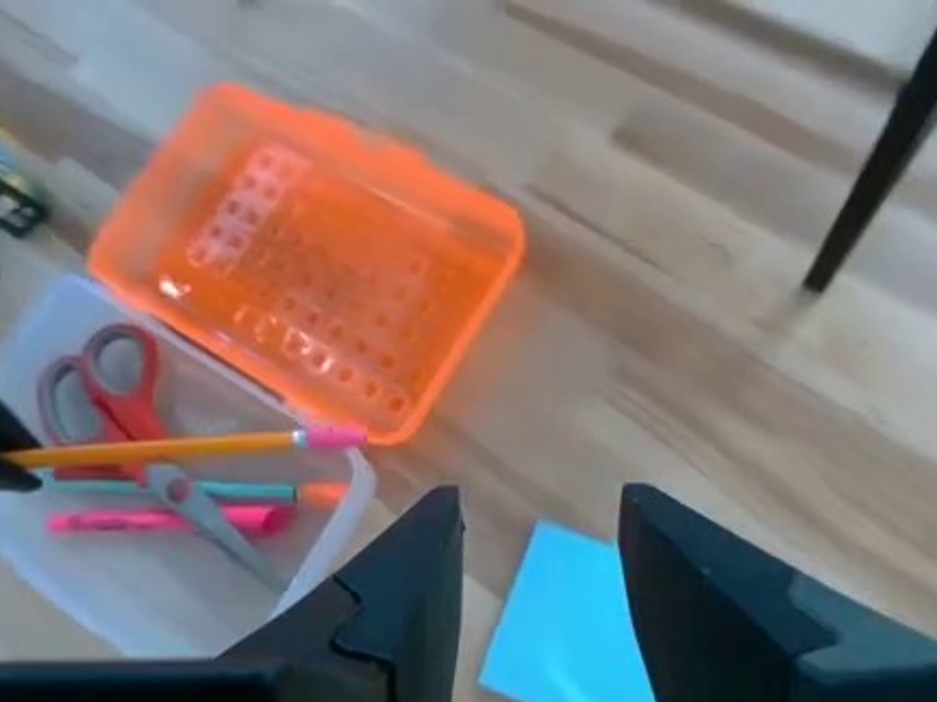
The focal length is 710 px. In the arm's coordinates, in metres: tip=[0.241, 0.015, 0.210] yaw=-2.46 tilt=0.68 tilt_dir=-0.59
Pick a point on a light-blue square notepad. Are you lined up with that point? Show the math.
Light-blue square notepad: pixel (566, 666)
Spot straight below the gripper: (622, 571)
Offset right in the picture ≈ -0.025 m
Offset up in the picture ≈ -0.040 m
Picture right, in the arm's axes = (cos(yaw), sin(yaw)) = (cos(-2.46), sin(-2.46)) = (-0.777, -0.630)
Picture up, in the arm's axes = (-sin(yaw), cos(yaw)) = (0.630, -0.777)
Move = offset right × picture right + offset up × picture up = -0.025 × (-0.777, -0.630) + (-0.040) × (0.630, -0.777) = (-0.006, 0.047) m
New position = tip + move = (0.241, 0.015) + (-0.006, 0.047) = (0.235, 0.062) m
Distance to move = √((-0.006)² + 0.047²) = 0.047 m
Lined up (within 0.02 m)? 0.047 ≥ 0.02, so no
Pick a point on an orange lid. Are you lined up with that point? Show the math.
Orange lid: pixel (305, 248)
Spot straight below the gripper: (622, 571)
Offset right in the picture ≈ -0.165 m
Offset up in the picture ≈ 0.175 m
Picture right, in the arm's axes = (cos(yaw), sin(yaw)) = (cos(-2.46), sin(-2.46)) = (-0.777, -0.630)
Picture up, in the arm's axes = (-sin(yaw), cos(yaw)) = (0.630, -0.777)
Move = offset right × picture right + offset up × picture up = -0.165 × (-0.777, -0.630) + 0.175 × (0.630, -0.777) = (0.238, -0.032) m
New position = tip + move = (0.241, 0.015) + (0.238, -0.032) = (0.479, -0.017) m
Distance to move = √(0.238² + (-0.032)²) = 0.240 m
Lined up (within 0.02 m)? 0.240 ≥ 0.02, so no
